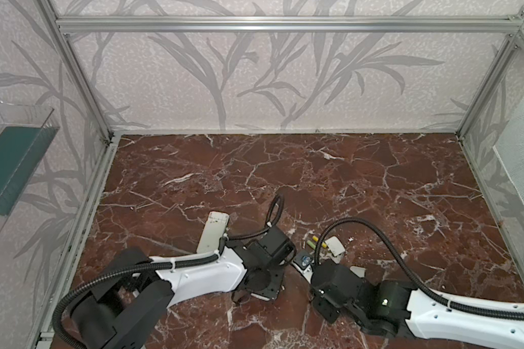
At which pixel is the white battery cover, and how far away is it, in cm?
(334, 244), 98.5 cm
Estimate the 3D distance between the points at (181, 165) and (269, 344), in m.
0.59
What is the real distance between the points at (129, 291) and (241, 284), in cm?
20.3
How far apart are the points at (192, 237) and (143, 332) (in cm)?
52.6
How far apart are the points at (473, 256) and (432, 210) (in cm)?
15.7
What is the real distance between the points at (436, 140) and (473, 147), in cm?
13.1
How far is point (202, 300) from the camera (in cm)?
89.4
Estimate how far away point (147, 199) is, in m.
1.09
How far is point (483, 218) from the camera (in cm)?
104.9
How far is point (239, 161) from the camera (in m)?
1.18
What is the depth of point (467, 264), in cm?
95.6
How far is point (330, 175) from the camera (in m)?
1.14
